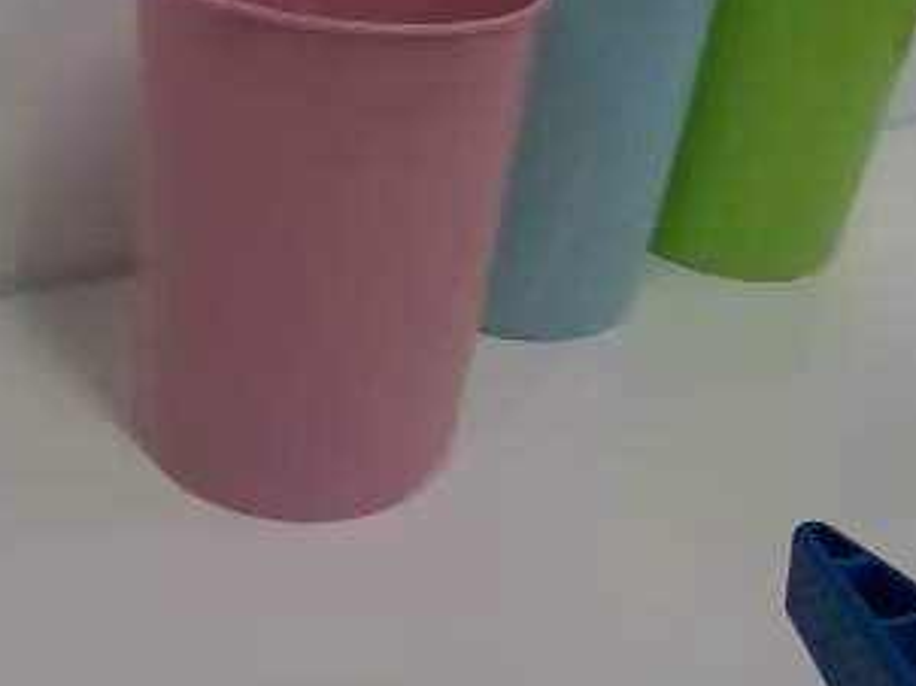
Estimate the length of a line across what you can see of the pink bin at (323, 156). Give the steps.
Actual size ~ 14.2 cm
Opposite edges: (141, 210), (498, 210)
Apparent size = 498 - 141 = 357 px
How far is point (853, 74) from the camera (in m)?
0.672
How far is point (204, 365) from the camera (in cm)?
47.9
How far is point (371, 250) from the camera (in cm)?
44.3
